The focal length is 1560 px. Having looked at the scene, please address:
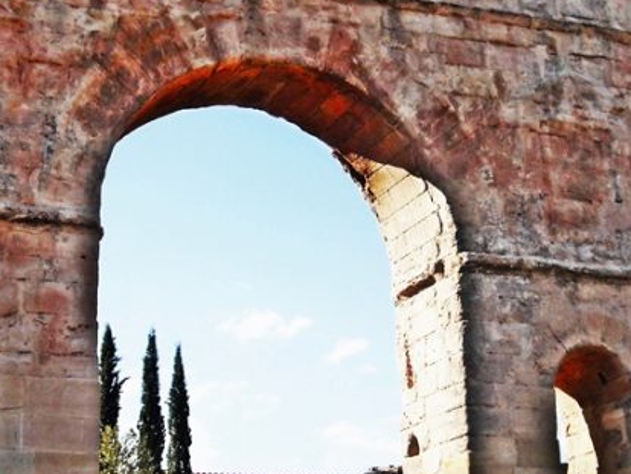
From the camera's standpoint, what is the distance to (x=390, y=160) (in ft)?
43.2

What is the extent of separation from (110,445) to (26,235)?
27.0ft

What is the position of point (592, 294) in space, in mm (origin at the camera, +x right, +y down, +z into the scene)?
(2282, 477, 12954)

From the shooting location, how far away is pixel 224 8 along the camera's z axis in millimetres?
12429

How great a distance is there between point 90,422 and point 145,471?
29.8ft

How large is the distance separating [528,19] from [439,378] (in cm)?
328

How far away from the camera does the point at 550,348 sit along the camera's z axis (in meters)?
12.6

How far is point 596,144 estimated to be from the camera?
44.5 feet

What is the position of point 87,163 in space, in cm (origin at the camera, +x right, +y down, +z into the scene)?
(-170, -55, 1163)

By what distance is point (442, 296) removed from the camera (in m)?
12.8

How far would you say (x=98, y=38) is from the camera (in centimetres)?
1195

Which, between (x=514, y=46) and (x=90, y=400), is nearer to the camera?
(x=90, y=400)

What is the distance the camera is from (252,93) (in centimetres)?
1307

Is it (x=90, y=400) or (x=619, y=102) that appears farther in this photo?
(x=619, y=102)

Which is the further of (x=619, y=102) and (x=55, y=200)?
(x=619, y=102)

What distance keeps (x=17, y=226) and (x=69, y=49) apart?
1.49m

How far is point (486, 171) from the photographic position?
1299 centimetres

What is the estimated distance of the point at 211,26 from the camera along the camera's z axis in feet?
40.5

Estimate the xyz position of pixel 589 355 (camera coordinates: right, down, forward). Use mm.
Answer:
(2273, 987, 13061)

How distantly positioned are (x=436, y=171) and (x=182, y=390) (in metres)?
12.9

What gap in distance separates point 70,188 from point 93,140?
43cm
